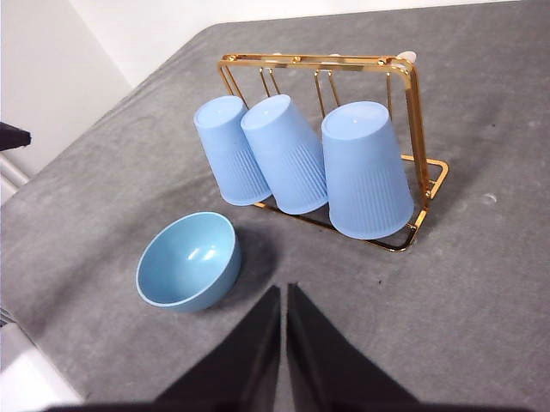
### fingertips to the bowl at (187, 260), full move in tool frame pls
11.5 centimetres to the left, then 16.2 centimetres down, then 31.1 centimetres forward

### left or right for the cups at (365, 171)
right

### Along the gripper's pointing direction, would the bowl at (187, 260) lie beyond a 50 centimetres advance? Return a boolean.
false

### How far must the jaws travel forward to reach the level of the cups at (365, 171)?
20.3 centimetres

